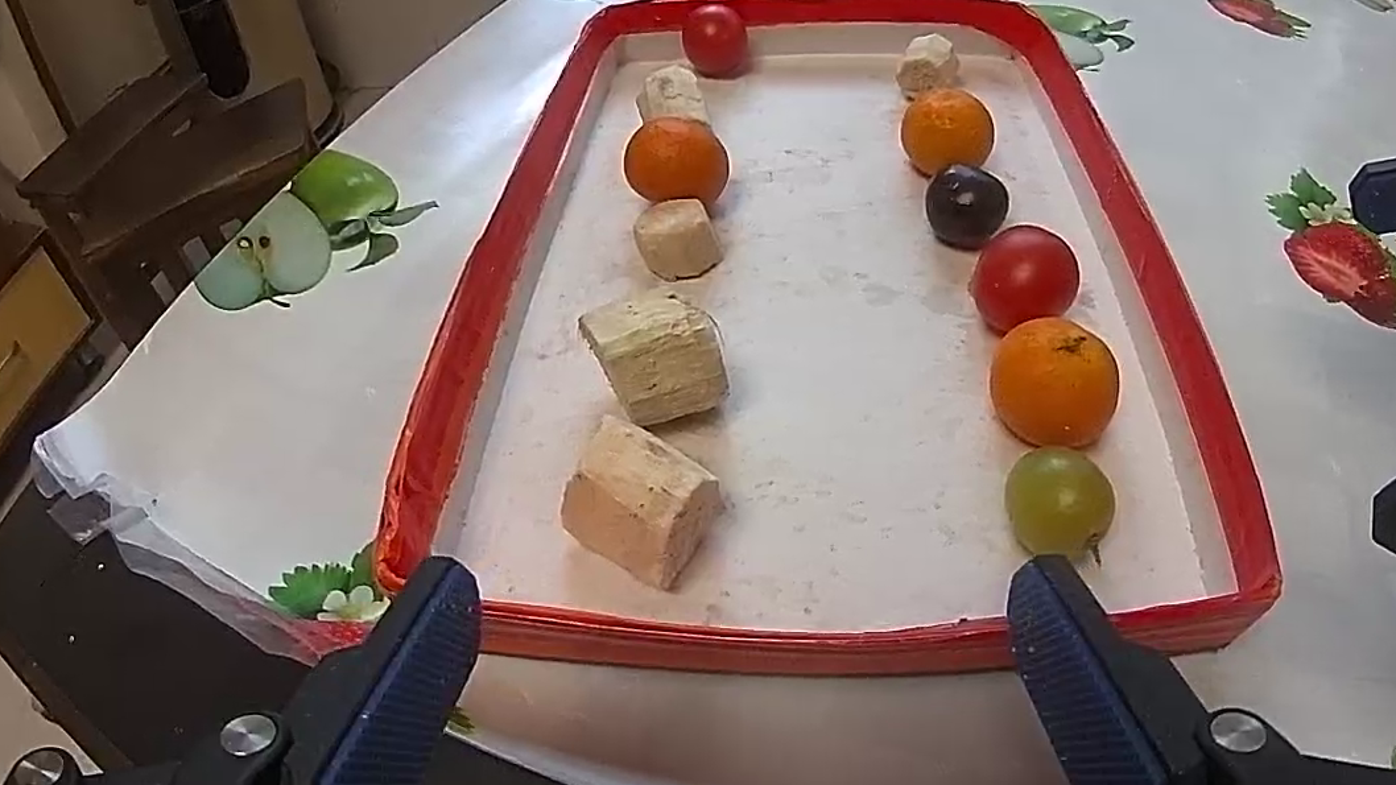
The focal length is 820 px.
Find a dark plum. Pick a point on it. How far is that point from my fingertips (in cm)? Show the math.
Where the fingertips would meet: pixel (739, 560), depth ~ 13.1 cm
Dark plum: pixel (965, 206), depth ~ 25.3 cm
Forward = object depth - fingertip depth = 25.3 - 13.1 = 12.2 cm
Right of the fingertips ~ 7.2 cm
Down from the fingertips ~ -8.1 cm
Straight-line distance = sqrt(forward**2 + right**2 + down**2) = sqrt(12.2**2 + 7.2**2 + (-8.1)**2) = 16.3 cm
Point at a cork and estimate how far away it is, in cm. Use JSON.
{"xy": [670, 95], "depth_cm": 29.4}
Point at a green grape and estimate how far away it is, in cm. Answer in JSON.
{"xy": [1061, 500], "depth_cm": 17.4}
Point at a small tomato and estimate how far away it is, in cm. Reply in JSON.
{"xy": [714, 38], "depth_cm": 34.1}
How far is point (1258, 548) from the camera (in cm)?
15.5
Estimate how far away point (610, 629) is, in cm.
15.1
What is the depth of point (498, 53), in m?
0.370
